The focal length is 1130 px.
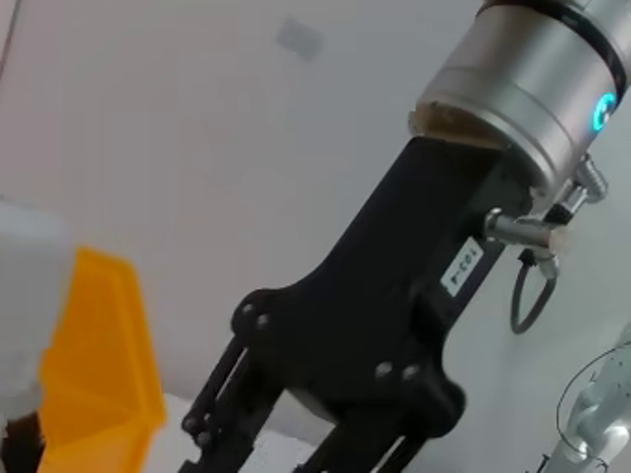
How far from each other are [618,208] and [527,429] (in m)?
0.534

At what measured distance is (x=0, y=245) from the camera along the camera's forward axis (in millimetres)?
109

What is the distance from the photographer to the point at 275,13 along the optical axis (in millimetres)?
799

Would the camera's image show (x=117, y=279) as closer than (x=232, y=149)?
Yes

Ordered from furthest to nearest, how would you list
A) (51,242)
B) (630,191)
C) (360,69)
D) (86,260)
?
1. (630,191)
2. (360,69)
3. (86,260)
4. (51,242)

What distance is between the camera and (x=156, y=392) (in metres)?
0.507

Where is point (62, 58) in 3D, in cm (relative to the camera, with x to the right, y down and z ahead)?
(-17.7, -12.4, 83.1)

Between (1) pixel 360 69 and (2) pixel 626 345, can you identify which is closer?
(1) pixel 360 69

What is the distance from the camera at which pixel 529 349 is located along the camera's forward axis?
98.63 inches

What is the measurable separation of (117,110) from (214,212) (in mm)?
99

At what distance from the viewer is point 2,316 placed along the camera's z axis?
11.1 centimetres

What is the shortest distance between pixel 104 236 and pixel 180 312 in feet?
0.253

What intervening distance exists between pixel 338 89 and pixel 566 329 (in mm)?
1806

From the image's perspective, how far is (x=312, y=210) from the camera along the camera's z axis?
2.608ft

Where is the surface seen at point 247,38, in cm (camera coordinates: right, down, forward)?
(-4.6, -13.7, 80.3)

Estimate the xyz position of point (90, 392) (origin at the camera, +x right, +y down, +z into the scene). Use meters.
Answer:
(-0.098, 0.068, 0.499)

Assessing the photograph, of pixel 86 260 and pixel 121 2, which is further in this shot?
pixel 121 2

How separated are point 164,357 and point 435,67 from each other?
0.278 m

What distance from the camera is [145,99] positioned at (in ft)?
2.685

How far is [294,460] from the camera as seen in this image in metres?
0.696

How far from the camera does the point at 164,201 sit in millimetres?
816

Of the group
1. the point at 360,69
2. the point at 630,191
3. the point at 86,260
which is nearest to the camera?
the point at 86,260

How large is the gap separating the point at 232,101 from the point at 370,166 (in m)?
0.106
